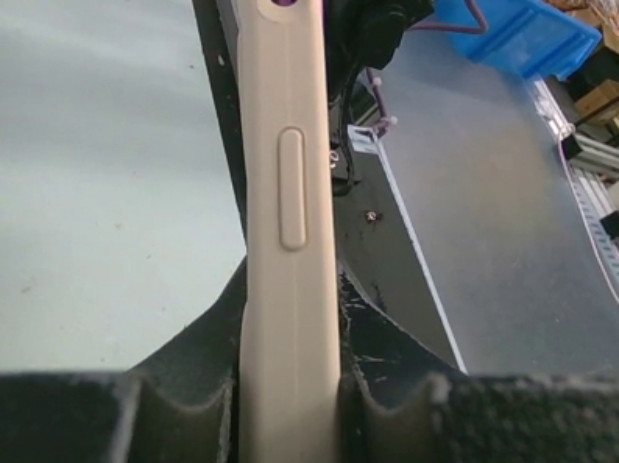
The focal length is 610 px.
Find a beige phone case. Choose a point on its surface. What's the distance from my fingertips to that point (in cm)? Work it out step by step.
Where the fingertips would meet: at (295, 261), depth ≈ 14.9 cm
Beige phone case: at (289, 354), depth ≈ 7.4 cm
Ahead = object depth - fingertip depth = 7.4 - 14.9 = -7.5 cm
Right of the fingertips ≈ 0.0 cm
Down from the fingertips ≈ 0.3 cm
Distance = sqrt(ahead^2 + right^2 + down^2) = sqrt((-7.5)^2 + 0.0^2 + 0.3^2) = 7.5 cm
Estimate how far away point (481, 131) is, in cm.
70.9
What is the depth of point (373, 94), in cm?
57.7
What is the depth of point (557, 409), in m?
0.033
